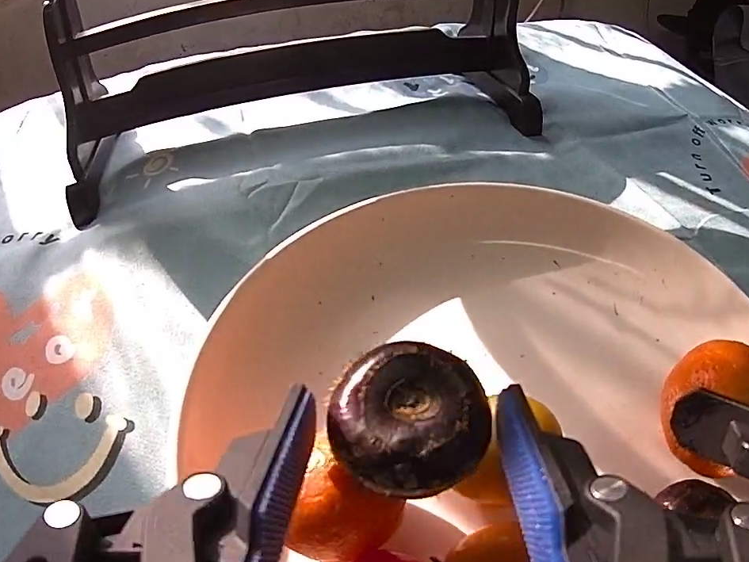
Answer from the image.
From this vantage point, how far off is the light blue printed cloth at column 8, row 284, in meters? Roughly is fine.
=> around 0.23 meters
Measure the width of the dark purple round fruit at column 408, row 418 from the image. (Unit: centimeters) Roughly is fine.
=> around 4 centimeters
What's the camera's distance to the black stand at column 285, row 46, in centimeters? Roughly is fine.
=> around 33 centimeters
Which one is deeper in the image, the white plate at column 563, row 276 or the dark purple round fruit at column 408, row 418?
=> the white plate
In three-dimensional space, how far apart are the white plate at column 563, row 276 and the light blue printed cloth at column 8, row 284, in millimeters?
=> around 324 millimeters
